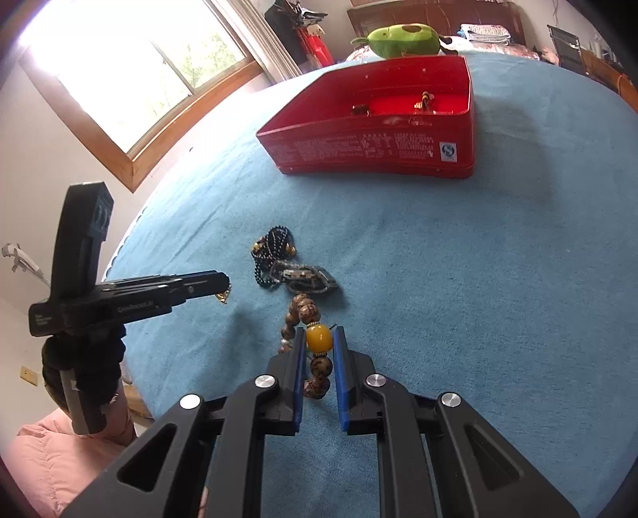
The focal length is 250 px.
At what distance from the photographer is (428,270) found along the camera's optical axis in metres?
0.167

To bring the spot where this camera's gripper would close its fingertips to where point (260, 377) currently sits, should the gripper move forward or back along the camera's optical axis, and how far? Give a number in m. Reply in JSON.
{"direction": "back", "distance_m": 0.051}

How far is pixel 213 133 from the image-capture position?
67.5 centimetres

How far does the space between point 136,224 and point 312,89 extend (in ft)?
2.052

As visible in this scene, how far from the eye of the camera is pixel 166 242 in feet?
1.280

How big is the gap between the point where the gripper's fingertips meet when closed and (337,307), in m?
0.058

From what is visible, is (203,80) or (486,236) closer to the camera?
(486,236)

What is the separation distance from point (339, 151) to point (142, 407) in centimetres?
39.2

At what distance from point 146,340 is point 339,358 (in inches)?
12.65

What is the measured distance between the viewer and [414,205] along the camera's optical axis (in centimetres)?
19.9

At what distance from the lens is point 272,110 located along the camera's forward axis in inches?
20.57

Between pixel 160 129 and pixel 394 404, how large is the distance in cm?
177.7

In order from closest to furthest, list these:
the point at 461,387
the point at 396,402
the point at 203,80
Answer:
the point at 396,402, the point at 461,387, the point at 203,80

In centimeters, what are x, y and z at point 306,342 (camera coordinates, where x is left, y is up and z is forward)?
(0.6, -3.2, 10.9)

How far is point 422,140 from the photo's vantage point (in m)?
0.176

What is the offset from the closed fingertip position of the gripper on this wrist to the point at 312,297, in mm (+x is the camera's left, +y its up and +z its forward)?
(6, 16, 68)

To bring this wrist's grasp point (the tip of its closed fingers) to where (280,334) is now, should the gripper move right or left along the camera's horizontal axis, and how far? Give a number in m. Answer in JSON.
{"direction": "left", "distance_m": 0.032}

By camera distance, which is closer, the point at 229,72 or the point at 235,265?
the point at 235,265

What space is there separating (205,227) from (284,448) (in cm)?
31.0

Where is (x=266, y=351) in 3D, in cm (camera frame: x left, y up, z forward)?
(4.3, -6.5, 19.2)

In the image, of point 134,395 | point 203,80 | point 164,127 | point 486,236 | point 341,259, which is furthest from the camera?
point 203,80

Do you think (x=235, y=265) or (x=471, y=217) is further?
(x=235, y=265)

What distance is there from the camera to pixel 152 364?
0.820 feet

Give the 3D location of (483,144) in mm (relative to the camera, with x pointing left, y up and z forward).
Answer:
(-181, 141, 196)

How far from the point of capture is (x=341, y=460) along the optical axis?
0.416 feet

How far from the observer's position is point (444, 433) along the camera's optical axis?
0.177 ft

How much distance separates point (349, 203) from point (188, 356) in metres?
0.233
